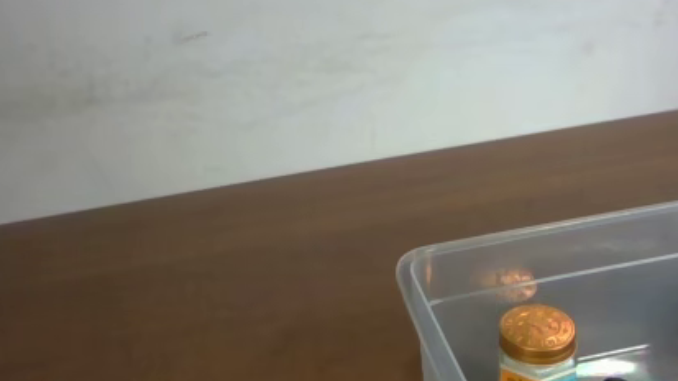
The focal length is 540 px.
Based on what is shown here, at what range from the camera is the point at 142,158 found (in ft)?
1.97

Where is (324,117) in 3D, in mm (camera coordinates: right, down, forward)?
(-17, -83, 618)

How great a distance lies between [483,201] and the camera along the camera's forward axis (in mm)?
528

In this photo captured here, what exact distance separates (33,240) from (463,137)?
49.8 centimetres

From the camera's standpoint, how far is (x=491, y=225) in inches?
19.09

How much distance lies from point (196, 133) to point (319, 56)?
161 mm

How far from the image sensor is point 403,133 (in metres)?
0.64

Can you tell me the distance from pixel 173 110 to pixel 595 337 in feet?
1.52

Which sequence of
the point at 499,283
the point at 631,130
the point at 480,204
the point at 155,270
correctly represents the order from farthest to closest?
the point at 631,130 → the point at 480,204 → the point at 155,270 → the point at 499,283

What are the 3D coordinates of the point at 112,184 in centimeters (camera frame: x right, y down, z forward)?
(-25.7, -0.6, 60.6)

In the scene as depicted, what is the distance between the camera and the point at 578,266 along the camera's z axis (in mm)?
295

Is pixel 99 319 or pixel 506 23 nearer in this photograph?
pixel 99 319

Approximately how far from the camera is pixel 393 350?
1.163 feet

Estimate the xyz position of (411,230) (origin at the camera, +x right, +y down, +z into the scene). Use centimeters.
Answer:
(6.7, 3.8, 49.4)

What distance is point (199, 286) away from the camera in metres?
0.45

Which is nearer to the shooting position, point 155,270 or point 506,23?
point 155,270

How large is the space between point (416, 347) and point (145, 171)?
39.2cm

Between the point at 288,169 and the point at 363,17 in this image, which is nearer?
the point at 363,17

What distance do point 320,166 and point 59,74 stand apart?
0.29 m

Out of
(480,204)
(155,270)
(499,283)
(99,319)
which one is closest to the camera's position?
(499,283)

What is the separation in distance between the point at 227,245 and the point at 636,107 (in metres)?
0.54

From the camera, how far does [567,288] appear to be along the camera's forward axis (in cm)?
30.0

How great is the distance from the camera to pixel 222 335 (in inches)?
15.17
